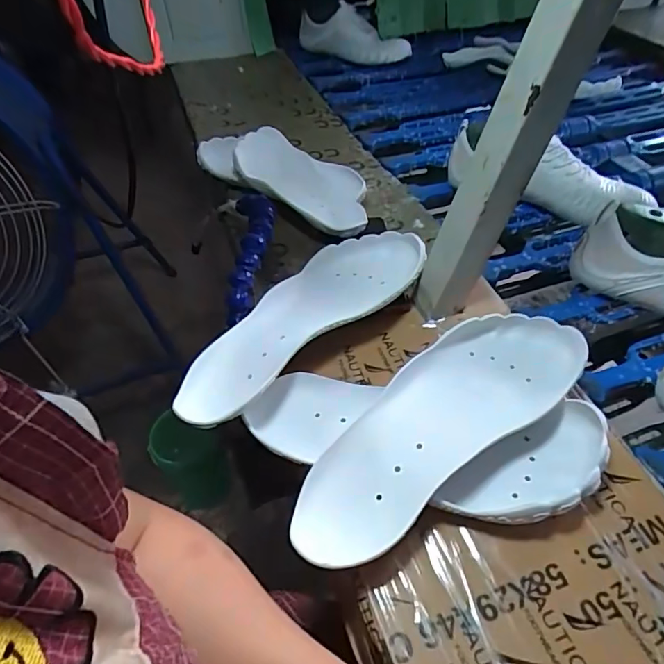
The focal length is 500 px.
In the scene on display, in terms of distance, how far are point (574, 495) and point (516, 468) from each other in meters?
0.053

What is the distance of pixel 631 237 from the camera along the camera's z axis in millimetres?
531

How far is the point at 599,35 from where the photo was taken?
13.82 inches

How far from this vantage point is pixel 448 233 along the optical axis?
478 mm

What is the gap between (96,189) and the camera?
1247mm

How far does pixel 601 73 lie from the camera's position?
3.885 feet

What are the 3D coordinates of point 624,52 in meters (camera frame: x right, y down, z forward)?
(0.743, -0.709, 1.229)

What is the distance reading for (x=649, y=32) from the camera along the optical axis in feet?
4.318

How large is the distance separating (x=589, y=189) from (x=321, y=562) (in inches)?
23.31

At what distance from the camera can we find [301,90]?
93.0 centimetres

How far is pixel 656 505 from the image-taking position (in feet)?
1.191

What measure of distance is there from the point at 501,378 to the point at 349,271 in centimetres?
19.8

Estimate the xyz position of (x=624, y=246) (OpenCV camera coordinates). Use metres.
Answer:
(0.322, -0.093, 0.534)

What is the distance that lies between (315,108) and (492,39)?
581 mm

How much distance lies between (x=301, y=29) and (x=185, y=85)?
1.118ft

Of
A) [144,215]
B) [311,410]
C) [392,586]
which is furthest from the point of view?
[144,215]

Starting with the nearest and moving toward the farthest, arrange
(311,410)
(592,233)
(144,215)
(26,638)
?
(26,638), (311,410), (592,233), (144,215)

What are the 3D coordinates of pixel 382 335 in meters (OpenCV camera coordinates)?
(0.050, 0.004, 0.494)

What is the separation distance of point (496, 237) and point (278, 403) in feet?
0.811

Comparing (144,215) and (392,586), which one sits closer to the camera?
(392,586)

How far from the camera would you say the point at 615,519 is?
357mm

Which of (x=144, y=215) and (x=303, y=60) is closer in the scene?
(x=303, y=60)

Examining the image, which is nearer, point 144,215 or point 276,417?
point 276,417
